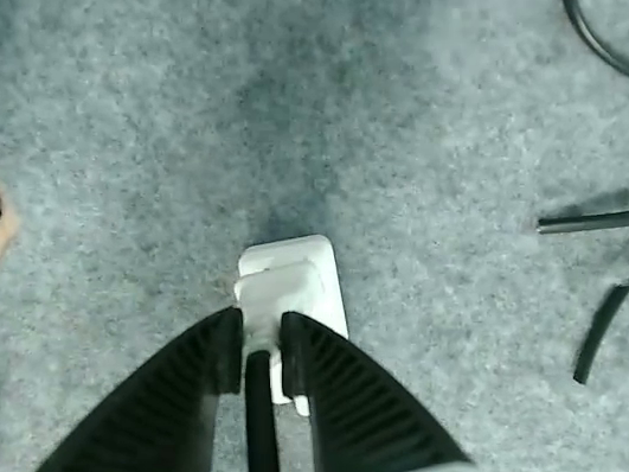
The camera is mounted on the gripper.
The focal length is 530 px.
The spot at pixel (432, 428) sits 9.0 centimetres from the camera.
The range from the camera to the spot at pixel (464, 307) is 17.9 centimetres.
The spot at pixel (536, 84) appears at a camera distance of 16.2 centimetres.
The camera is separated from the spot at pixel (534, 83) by 16.2 centimetres.
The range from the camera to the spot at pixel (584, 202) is 17.3 centimetres.
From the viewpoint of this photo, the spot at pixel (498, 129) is 16.5 centimetres away.
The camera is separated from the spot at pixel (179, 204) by 16.3 centimetres.
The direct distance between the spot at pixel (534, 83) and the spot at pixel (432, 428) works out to 11.6 centimetres.
